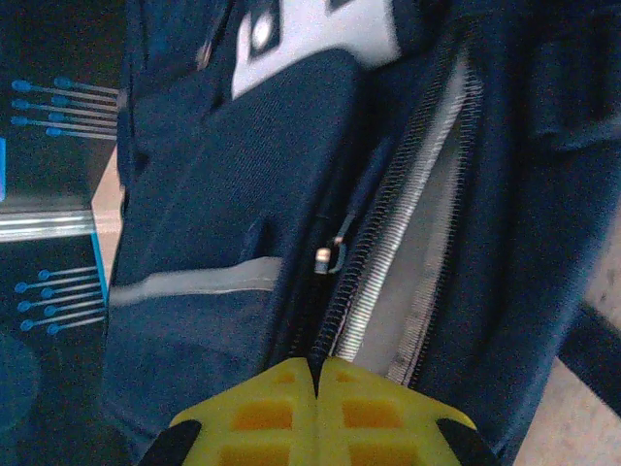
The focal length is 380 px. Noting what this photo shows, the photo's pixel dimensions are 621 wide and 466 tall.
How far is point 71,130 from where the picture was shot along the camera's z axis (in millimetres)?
540

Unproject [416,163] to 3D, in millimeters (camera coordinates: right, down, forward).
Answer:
(30, -21, 108)

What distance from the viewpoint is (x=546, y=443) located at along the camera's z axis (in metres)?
0.163

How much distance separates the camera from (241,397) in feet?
0.233

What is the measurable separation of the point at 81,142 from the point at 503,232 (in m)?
0.630

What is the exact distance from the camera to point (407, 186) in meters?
0.106

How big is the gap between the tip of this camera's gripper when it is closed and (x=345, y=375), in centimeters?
1.5

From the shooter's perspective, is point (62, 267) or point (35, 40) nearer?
point (35, 40)

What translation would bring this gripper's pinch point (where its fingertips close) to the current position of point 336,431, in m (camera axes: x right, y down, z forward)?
(0.002, -0.004, -0.033)

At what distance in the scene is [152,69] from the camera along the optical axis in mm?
307

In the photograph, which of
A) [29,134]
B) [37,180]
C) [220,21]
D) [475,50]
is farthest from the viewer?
[37,180]

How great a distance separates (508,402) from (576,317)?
0.068 meters

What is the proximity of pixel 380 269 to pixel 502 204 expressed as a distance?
48 millimetres

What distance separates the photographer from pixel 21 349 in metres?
0.697

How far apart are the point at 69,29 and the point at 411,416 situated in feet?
1.596

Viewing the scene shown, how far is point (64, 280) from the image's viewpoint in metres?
0.773

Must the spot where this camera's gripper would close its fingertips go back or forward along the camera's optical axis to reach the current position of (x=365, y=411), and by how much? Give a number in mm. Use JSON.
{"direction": "back", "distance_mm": 22}

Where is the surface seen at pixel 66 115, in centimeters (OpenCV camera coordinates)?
(-33.1, -16.4, 50.7)

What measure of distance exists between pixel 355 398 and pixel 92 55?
50.0 cm

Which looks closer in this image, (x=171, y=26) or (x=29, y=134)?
(x=171, y=26)

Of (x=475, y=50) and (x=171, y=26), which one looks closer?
(x=475, y=50)

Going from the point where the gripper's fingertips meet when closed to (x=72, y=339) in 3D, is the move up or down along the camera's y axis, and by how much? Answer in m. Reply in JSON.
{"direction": "down", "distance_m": 0.169}

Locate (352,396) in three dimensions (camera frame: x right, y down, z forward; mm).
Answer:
(8, 30, 71)

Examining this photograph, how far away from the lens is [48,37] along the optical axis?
390 millimetres

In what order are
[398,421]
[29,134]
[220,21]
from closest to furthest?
[398,421], [220,21], [29,134]

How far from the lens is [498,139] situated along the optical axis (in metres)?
0.118

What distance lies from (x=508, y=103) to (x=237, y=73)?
0.497 feet
